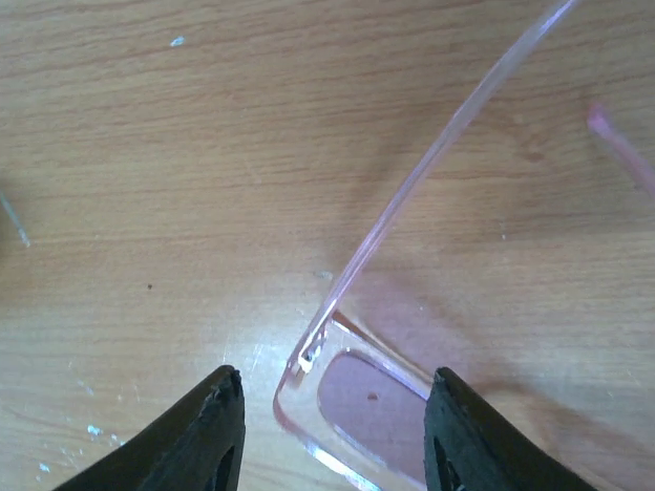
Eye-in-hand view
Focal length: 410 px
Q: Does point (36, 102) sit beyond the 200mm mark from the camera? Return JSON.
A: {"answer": false}
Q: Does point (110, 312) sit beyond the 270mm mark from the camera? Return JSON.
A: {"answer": false}
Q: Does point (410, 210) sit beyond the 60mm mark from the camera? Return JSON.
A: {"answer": true}
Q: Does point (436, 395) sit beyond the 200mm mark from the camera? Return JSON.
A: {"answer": false}
